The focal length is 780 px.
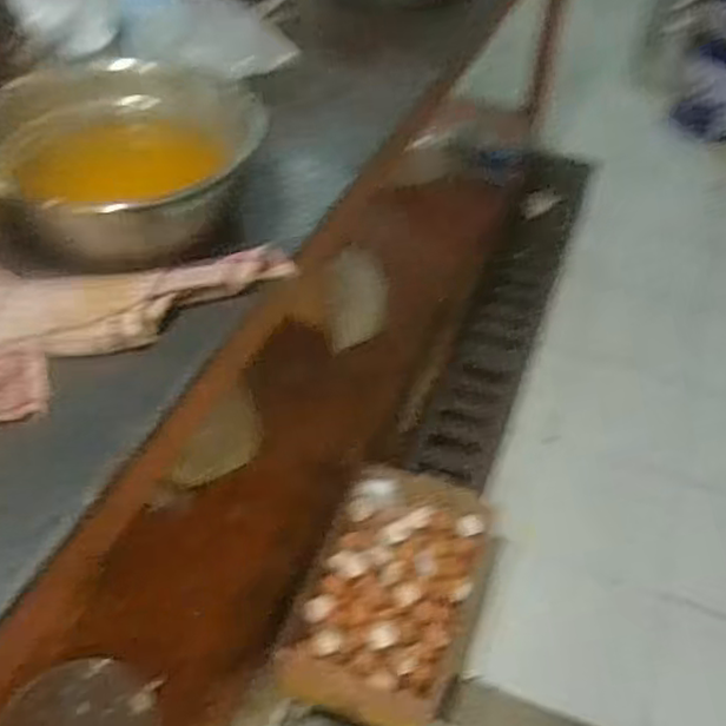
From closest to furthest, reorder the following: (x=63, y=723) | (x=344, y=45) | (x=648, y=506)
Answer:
(x=63, y=723) < (x=344, y=45) < (x=648, y=506)

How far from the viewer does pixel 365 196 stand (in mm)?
1885

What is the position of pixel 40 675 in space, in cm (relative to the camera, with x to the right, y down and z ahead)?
(-48.6, 47.3, 119.5)

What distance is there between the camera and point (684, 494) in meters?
1.854

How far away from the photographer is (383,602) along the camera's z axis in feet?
4.540

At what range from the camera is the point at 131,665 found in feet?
4.119

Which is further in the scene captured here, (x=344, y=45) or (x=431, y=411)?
(x=431, y=411)

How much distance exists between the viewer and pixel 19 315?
2.821 ft

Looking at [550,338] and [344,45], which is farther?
[550,338]

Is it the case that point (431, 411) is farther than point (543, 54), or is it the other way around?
point (543, 54)

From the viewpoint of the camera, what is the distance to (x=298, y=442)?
1801mm

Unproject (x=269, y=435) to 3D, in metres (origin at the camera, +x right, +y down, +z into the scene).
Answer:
(-0.208, 0.163, 1.753)

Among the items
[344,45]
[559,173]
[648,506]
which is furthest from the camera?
[559,173]

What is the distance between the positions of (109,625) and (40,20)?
3.189 feet

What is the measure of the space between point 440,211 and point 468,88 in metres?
0.658

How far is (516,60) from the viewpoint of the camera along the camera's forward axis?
7.996 ft

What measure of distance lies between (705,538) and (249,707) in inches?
44.37

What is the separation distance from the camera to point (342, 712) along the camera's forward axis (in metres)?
1.359

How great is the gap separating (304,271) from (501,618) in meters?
0.872

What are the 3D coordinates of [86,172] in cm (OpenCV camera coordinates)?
(-35.9, -24.8, 104.7)

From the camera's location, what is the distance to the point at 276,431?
1.765 meters

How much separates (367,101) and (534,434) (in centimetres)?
83.0

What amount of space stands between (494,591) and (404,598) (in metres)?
0.239
